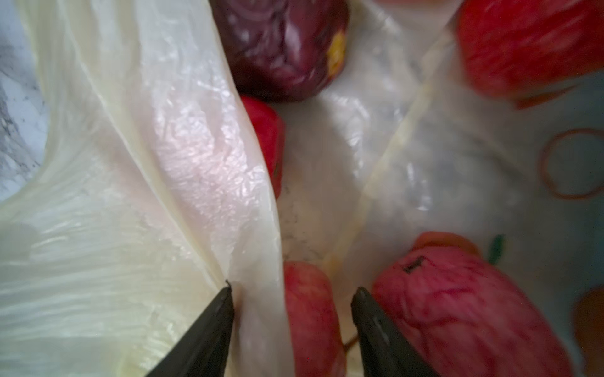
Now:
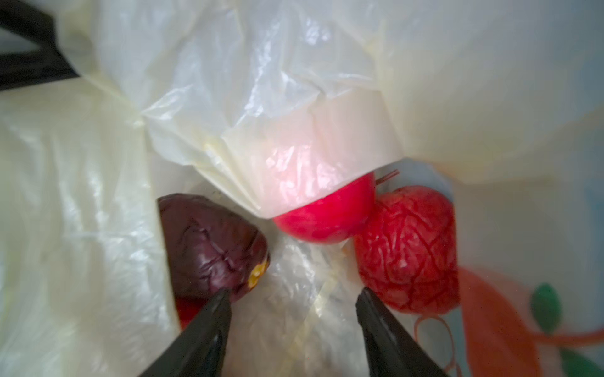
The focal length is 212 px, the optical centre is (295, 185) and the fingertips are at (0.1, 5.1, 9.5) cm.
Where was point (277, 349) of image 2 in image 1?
[348, 186]
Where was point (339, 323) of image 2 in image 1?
[431, 152]
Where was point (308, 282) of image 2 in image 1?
[389, 105]
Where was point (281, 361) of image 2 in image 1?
[356, 200]
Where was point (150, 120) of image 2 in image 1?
out of view
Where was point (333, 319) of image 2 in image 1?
[423, 148]
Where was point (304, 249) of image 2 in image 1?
[383, 62]
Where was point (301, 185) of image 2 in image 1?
out of view
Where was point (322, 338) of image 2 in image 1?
[407, 171]
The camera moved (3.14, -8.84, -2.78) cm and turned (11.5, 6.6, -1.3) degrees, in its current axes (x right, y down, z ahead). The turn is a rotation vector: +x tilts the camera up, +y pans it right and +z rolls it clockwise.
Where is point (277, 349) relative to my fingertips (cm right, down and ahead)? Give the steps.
In image 1: (348, 186)
Lens distortion: small, but non-square pixels can throw off triangulation
Estimated depth: about 16.0 cm
Right of the camera: about -1.4 cm
Down from the camera: about 11.6 cm
From the fingertips = (right, down, depth) - fingertips = (-1.4, 11.6, 16.0) - (0.1, 5.1, 9.5) = (-1.5, 6.5, 6.5) cm
Between the fingers? no
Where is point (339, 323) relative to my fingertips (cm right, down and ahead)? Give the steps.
In image 1: (431, 152)
Lens distortion: small, but non-square pixels can throw off triangulation
Estimated depth: about 16.0 cm
Right of the camera: about 3.3 cm
Down from the camera: about 9.8 cm
From the fingertips = (right, down, depth) - fingertips = (3.3, 9.8, 16.0) - (0.1, 5.1, 9.5) = (3.2, 4.7, 6.5) cm
Between the fingers? no
